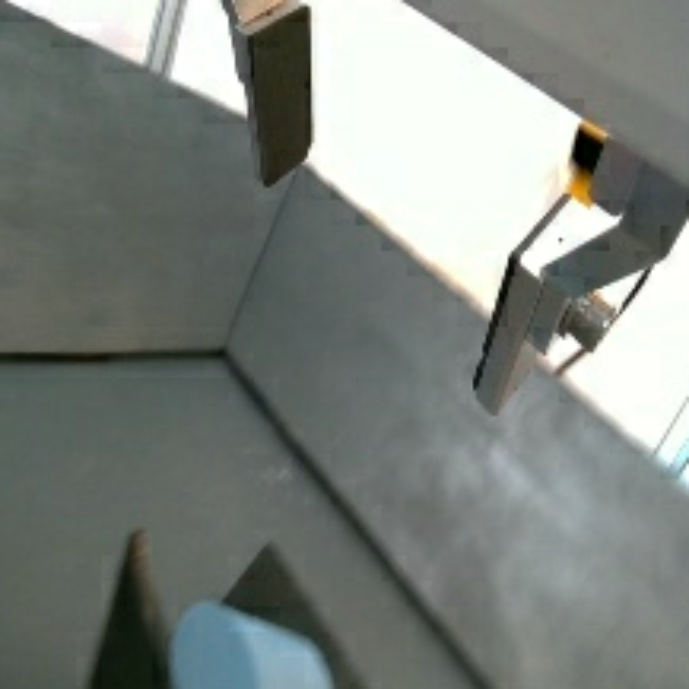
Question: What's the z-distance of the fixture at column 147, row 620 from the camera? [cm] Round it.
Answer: The fixture at column 147, row 620 is at a depth of 20 centimetres.

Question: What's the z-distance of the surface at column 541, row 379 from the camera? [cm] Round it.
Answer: The surface at column 541, row 379 is at a depth of 45 centimetres.

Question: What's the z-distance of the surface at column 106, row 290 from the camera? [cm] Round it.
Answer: The surface at column 106, row 290 is at a depth of 42 centimetres.

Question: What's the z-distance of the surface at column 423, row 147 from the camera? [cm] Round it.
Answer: The surface at column 423, row 147 is at a depth of 63 centimetres.

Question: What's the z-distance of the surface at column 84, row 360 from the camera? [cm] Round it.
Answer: The surface at column 84, row 360 is at a depth of 40 centimetres.

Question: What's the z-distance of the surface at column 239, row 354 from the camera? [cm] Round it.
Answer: The surface at column 239, row 354 is at a depth of 50 centimetres.

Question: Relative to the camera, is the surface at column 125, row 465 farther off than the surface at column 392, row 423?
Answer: Nope

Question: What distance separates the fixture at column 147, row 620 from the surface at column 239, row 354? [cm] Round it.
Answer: The estimated distance from the surface at column 239, row 354 to the fixture at column 147, row 620 is 31 centimetres.

